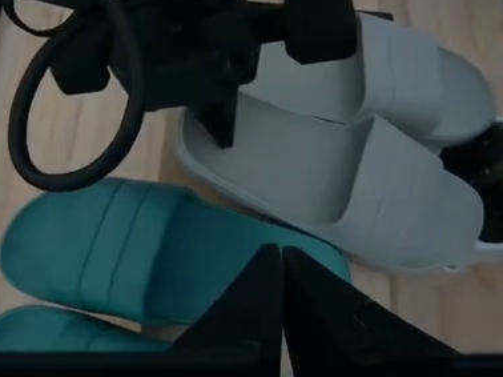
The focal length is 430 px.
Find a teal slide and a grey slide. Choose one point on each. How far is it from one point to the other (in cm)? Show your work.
Teal slide: pixel (123, 249), depth ≈ 28.6 cm
Grey slide: pixel (406, 81), depth ≈ 34.2 cm
Offset across the image ≈ 24.5 cm
Depth offset = 34.2 - 28.6 = 5.6 cm
Total distance = √(offset across the image² + depth offset²) = √(24.5² + 5.6²) = 25.1 cm
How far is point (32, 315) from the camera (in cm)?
30.1
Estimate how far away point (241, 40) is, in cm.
22.6
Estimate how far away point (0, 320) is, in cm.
29.9
